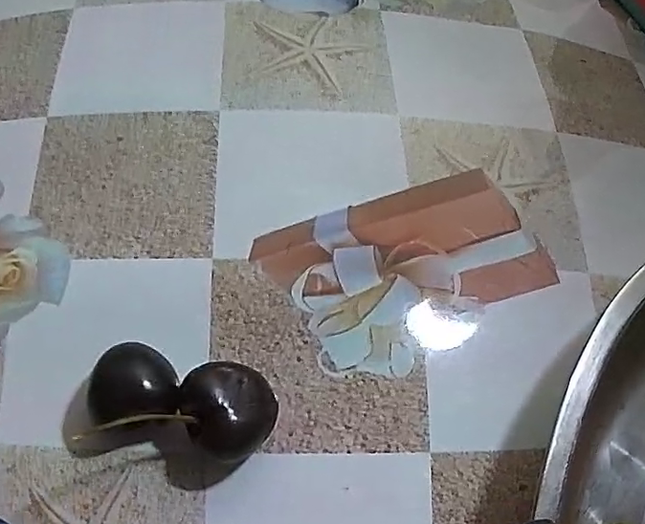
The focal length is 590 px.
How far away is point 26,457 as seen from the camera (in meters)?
0.152

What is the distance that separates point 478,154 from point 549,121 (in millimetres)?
41

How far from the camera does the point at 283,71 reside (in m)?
0.221

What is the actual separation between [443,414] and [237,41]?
0.162m

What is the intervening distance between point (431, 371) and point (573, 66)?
166 mm

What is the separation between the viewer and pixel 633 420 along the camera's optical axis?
0.178 metres

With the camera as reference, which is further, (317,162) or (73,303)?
(317,162)

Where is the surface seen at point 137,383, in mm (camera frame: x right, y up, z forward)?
(-48, -31, 146)

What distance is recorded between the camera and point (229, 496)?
0.509 ft

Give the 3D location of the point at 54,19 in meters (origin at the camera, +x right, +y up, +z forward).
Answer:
(-0.113, 0.111, 0.225)

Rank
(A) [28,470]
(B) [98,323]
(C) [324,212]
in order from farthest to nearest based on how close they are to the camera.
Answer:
(C) [324,212]
(B) [98,323]
(A) [28,470]

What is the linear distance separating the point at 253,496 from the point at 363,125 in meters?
0.135

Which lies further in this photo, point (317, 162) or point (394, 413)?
point (317, 162)

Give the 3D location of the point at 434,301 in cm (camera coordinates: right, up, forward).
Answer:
(3.6, -1.2, 18.7)

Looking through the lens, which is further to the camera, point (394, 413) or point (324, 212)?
point (324, 212)

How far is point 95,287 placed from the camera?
177mm

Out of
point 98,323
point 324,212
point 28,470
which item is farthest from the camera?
point 324,212

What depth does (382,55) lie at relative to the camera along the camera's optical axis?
230 millimetres

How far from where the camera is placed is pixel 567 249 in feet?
0.663

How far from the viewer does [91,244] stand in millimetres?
184

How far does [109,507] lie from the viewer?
149 mm

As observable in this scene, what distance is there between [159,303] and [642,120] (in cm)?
22.3
